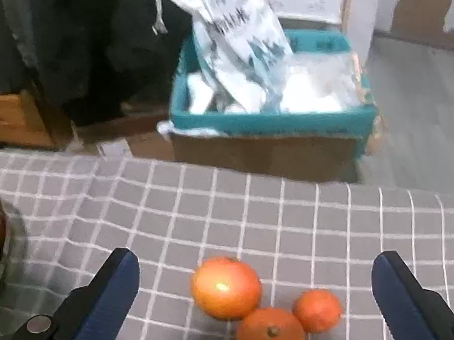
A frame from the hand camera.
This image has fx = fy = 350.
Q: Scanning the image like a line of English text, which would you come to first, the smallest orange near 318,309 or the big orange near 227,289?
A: the big orange
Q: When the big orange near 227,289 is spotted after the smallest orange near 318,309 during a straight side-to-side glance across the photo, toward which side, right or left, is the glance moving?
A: left
